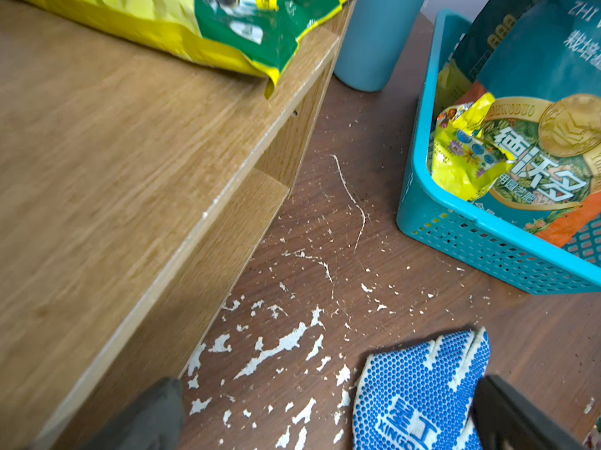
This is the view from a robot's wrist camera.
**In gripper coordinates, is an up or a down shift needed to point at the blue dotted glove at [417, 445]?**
down

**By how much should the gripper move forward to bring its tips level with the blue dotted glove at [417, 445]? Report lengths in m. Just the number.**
0.08

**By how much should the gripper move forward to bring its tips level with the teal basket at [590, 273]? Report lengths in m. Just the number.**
0.15

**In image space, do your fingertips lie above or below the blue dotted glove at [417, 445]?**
above

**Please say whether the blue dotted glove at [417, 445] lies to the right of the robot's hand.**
yes

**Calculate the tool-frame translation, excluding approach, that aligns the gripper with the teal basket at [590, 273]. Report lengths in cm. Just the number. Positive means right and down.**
[23, 7]

